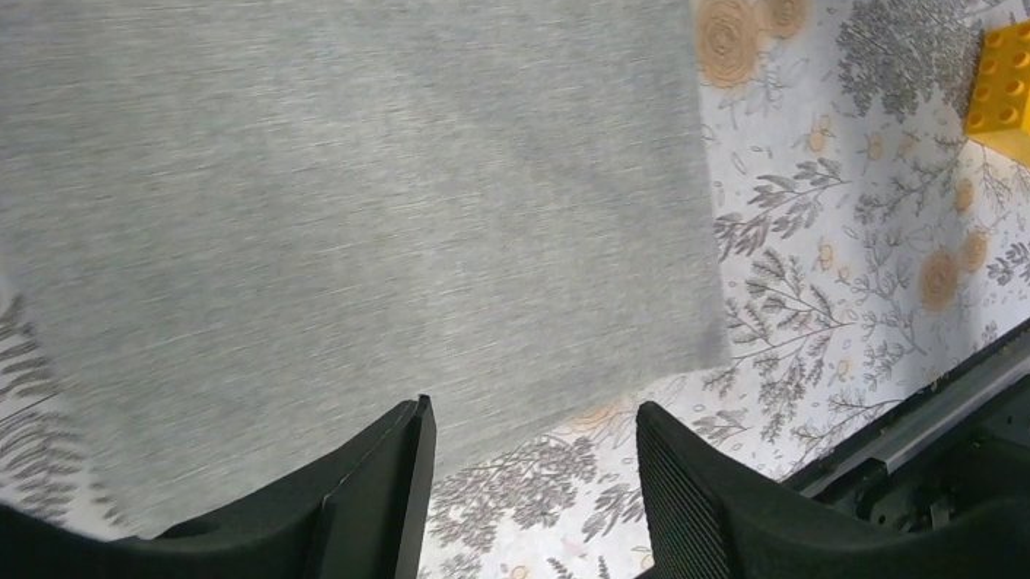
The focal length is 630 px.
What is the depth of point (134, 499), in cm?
20.7
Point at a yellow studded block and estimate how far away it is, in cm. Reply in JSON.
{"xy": [1020, 45], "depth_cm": 36.1}
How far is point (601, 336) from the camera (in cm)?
28.3
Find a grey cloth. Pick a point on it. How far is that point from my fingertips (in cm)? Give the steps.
Where the fingertips would meet: at (530, 408), depth ≈ 14.9 cm
Grey cloth: at (342, 183), depth ≈ 22.2 cm
Forward = object depth − fingertip depth = 22.2 − 14.9 = 7.3 cm
Right of the fingertips ≈ -6.8 cm
Down from the fingertips ≈ -7.1 cm
Total distance = √(forward² + right² + down²) = √(7.3² + (-6.8)² + (-7.1)²) = 12.2 cm
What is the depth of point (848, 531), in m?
0.070
